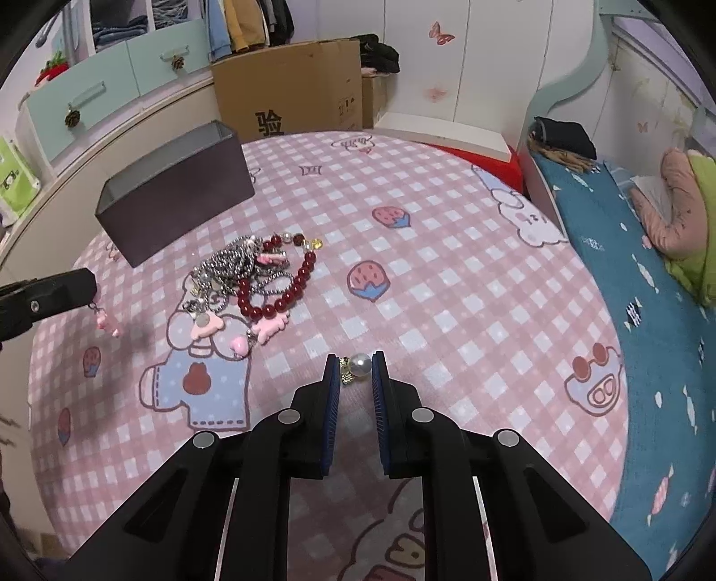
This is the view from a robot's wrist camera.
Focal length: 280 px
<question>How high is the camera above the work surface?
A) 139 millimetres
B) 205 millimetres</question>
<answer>A</answer>
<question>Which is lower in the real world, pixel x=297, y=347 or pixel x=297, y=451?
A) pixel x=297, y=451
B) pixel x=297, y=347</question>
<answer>B</answer>
